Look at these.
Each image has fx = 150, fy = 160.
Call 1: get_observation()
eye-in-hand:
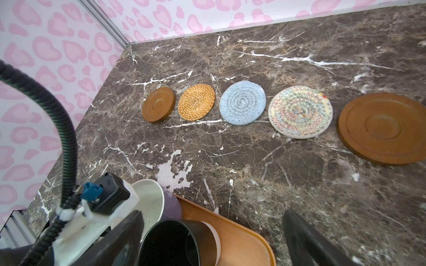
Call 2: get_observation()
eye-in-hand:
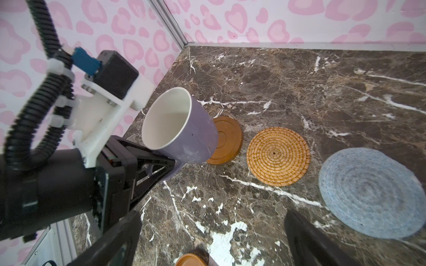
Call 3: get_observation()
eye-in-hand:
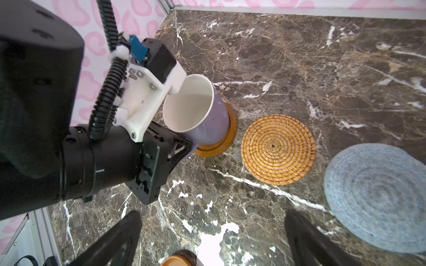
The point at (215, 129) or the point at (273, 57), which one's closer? the point at (215, 129)
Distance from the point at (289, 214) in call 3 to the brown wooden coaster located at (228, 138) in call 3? 7.0 inches
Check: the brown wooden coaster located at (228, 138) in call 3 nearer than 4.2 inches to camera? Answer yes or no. no
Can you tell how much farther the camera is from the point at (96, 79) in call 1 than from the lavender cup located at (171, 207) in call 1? 16.3 inches
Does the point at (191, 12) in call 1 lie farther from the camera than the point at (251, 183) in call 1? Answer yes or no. yes
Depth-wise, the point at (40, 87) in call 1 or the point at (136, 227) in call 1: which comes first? the point at (136, 227) in call 1
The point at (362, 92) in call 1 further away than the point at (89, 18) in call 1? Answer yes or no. no
